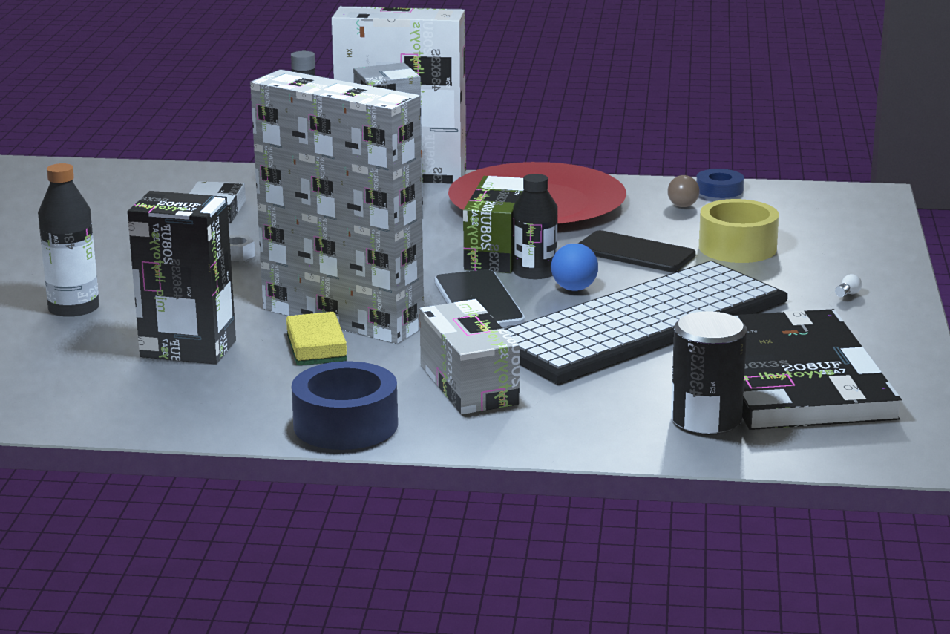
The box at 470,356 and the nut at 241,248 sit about 0.5 metres from each other.
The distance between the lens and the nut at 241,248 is 2.4 metres.
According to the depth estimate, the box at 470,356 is 2.0 metres from the camera.
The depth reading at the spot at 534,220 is 2.3 metres.
